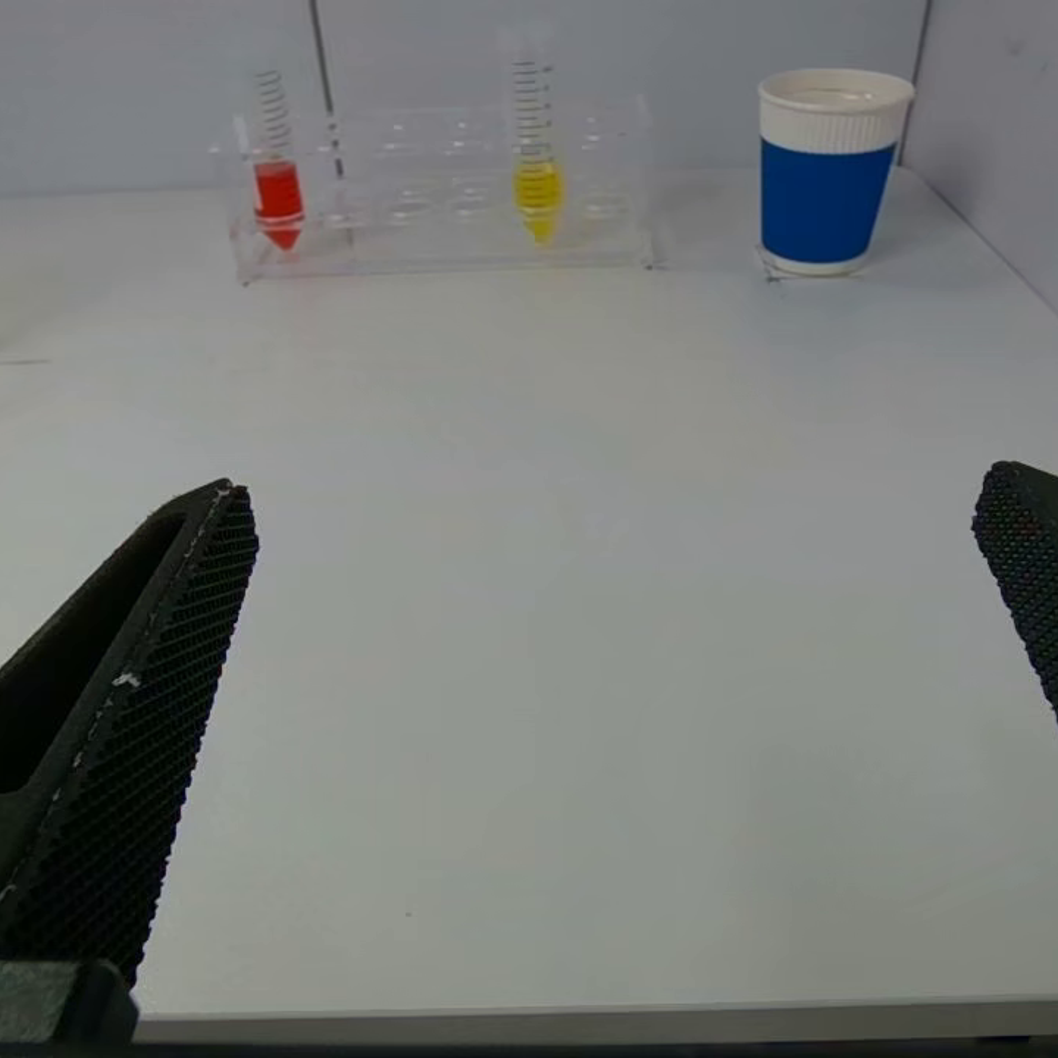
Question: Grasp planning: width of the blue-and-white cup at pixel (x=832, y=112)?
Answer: That'd be about 6.3 cm.

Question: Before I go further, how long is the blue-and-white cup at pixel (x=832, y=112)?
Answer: around 11.1 cm

